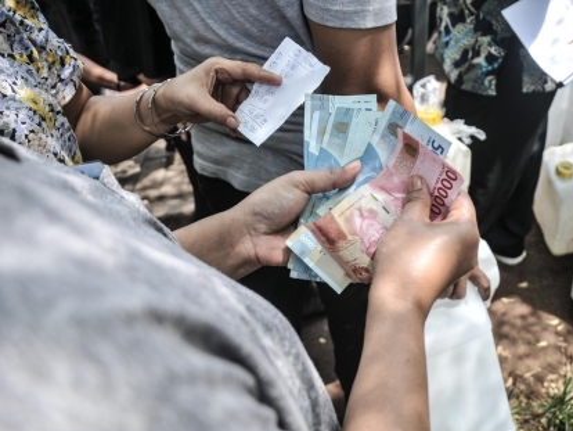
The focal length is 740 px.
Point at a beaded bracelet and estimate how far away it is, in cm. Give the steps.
Location: (152, 119)
Edge pixels: (154, 85), (177, 135)
Span in pixels = √((177 - 154)² + (135 - 85)²) = 55 px
Real span ≈ 6.4 cm
Distance from the camera = focal length × real span / span in pixels = 740 × 6.4 / 55 = 86.1 cm
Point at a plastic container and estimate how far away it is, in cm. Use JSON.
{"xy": [467, 380], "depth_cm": 97.4}
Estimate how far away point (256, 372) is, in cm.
42.3
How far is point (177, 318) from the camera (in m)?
0.399
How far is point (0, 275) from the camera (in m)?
0.373
